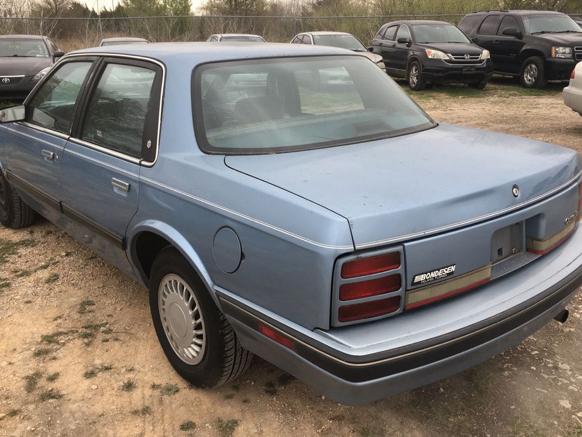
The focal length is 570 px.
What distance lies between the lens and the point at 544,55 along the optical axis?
1319 cm

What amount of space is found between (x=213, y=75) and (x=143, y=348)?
1564 mm

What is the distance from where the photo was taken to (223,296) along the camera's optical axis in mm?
2352

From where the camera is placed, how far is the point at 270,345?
2.22m

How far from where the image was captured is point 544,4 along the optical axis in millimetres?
29911

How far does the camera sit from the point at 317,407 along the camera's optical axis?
272 cm

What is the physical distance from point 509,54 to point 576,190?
12820mm

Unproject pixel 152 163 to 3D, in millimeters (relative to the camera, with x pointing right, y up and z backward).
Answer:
(-668, 264, -2732)

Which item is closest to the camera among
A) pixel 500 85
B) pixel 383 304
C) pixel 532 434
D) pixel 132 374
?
pixel 383 304

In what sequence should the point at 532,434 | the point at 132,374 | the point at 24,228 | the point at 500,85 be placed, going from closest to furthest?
the point at 532,434 → the point at 132,374 → the point at 24,228 → the point at 500,85

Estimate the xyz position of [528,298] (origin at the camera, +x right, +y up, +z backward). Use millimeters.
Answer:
(967, -325, -2312)

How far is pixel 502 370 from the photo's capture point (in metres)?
2.95

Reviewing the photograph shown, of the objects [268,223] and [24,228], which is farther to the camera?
[24,228]

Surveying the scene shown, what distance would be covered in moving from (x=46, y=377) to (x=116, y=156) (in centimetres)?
121

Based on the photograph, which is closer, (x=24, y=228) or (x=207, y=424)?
(x=207, y=424)

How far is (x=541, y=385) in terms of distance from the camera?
282 centimetres

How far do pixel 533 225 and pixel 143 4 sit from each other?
5446cm

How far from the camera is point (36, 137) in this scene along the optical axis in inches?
152

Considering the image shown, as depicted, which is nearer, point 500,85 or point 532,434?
point 532,434

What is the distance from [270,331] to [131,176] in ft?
3.88

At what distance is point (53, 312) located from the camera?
362 cm

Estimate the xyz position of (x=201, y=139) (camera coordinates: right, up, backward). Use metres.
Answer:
(-0.42, 0.37, -2.63)

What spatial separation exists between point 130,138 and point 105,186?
32 cm
